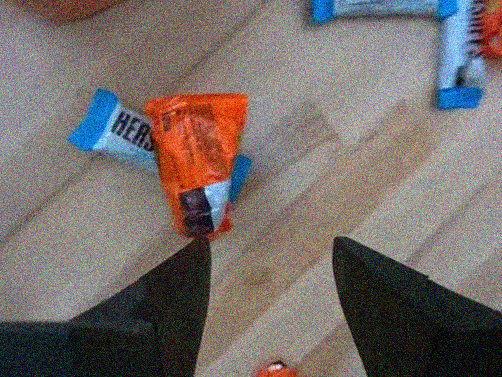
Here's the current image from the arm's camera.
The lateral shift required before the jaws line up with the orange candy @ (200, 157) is 1.2 inches left.
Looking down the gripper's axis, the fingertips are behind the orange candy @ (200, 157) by 2.6 inches.
